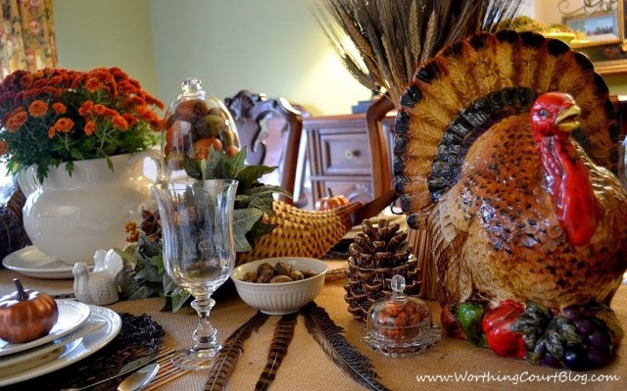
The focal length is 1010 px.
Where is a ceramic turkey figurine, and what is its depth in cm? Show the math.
Location: (518, 195)
Edge pixels: (480, 33), (556, 366)
Span in the image = √((556 − 480)² + (366 − 33)²) = 342 px
Real span ≈ 33.0 cm
Depth = focal length × real span / span in the image = 1010 × 33.0 / 342 = 97.5 cm
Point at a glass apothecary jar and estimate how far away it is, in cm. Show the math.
Location: (195, 130)
Edge pixels: (176, 177), (210, 94)
Span in the image = √((210 − 176)² + (177 − 94)²) = 90 px
Real span ≈ 13.9 cm
Depth = focal length × real span / span in the image = 1010 × 13.9 / 90 = 156.0 cm
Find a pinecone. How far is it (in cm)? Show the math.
Location: (378, 266)
Edge pixels: (356, 318), (397, 222)
Span in the image = √((397 − 356)² + (318 − 222)²) = 104 px
Real span ≈ 11.3 cm
Depth = focal length × real span / span in the image = 1010 × 11.3 / 104 = 109.7 cm
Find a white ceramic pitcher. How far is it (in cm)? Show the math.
Location: (85, 205)
Edge pixels: (26, 231), (158, 172)
Span in the image = √((158 − 26)² + (231 − 172)²) = 145 px
Real span ≈ 19.5 cm
Depth = focal length × real span / span in the image = 1010 × 19.5 / 145 = 135.8 cm
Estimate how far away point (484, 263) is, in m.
0.970
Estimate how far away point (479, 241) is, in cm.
97.3
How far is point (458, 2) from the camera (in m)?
1.129
